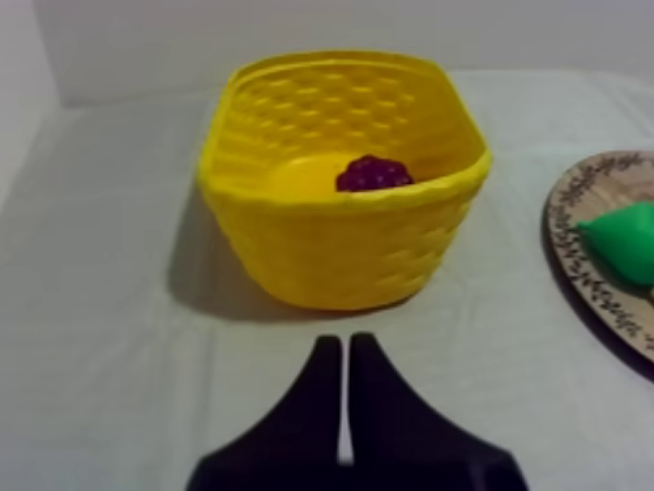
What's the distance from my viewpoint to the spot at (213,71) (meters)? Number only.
0.651
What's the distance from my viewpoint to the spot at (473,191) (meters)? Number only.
0.306
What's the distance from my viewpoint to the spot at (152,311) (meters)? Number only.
0.375
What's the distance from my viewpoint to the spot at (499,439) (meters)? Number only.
0.285
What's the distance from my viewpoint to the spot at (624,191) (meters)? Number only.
0.453
